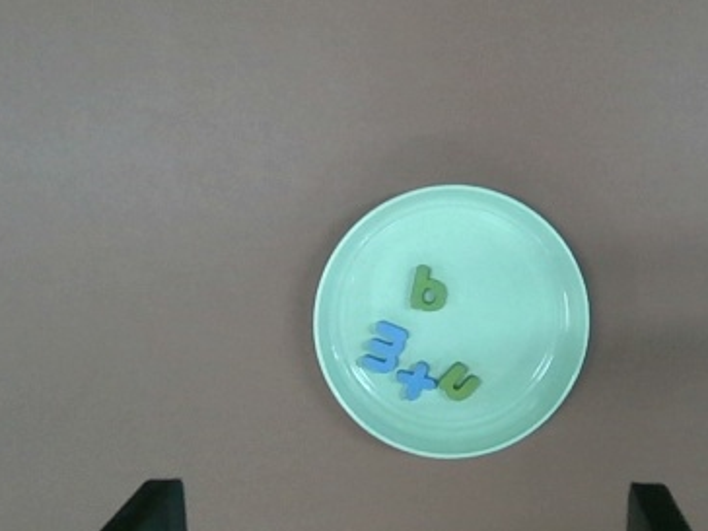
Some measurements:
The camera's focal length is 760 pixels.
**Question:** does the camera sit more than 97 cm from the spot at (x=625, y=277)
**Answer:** Nope

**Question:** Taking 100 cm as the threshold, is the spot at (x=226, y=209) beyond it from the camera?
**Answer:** Nope

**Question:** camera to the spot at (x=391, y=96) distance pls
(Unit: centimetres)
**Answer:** Somewhere near 55.7 cm.

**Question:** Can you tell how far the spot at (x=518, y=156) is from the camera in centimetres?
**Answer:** The camera is 55.4 cm from the spot at (x=518, y=156).

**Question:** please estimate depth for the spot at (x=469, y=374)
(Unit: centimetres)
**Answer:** I'd estimate 56.7 cm.

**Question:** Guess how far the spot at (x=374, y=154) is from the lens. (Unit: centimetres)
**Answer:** Estimated at 56.2 cm.

